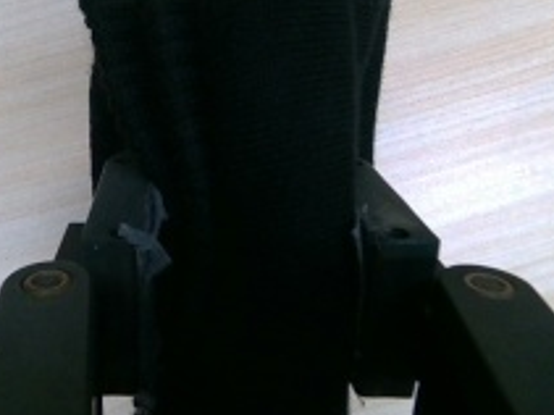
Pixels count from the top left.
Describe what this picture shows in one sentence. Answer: A dark robot gripper has its two jaws on either side of a piece of black ribbed fabric, above a pale surface with a wood-grain look.
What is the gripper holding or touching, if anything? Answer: A black cloth
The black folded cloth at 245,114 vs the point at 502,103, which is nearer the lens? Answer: the black folded cloth at 245,114
